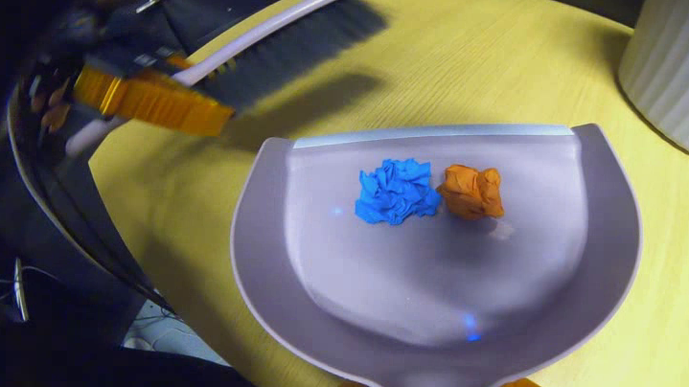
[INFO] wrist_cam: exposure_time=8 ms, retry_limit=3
The spot at pixel <394, 297> is how far from the camera? Round it.

6 in

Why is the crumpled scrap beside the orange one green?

It's actually blue, not green.

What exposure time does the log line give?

8 ms

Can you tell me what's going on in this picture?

A gripper holds a dark-bristled brush over a yellowish wooden table, where a pale dustpan holds two crumpled scraps, one blue and one orange.

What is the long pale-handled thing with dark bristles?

A brush

Where along the depth axis is the spot at pixel <321, 190>, counting from the camera? Round it.

8 in

What's the camera depth reading for the spot at pixel <556, 273>? Round it.

5 in

If I'm looking through this camera, how far away is the pale plastic dustpan at <435, 259>? Round it.

6 in

